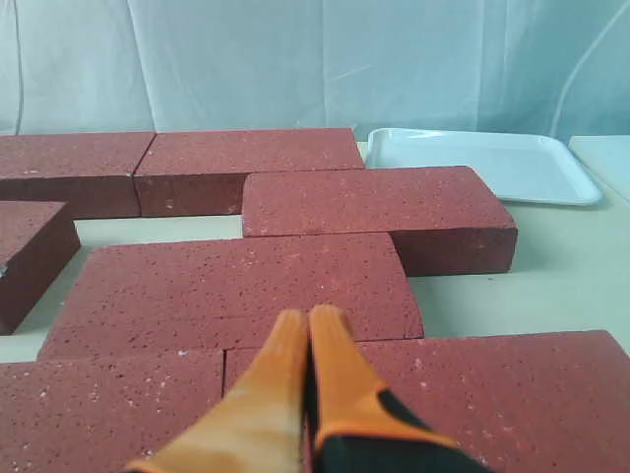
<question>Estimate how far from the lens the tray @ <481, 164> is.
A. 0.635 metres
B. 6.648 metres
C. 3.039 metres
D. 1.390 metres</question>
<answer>A.</answer>
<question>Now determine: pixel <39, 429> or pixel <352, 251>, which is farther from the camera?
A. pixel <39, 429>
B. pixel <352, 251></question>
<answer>B.</answer>
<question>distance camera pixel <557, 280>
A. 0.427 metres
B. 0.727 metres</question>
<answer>A.</answer>
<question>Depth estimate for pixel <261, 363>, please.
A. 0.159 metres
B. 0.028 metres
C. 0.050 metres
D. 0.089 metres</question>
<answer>D.</answer>
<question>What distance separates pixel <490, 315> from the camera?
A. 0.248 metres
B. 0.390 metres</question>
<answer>B.</answer>
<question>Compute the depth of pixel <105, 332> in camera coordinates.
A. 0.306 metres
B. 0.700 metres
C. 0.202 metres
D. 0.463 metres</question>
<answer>A.</answer>
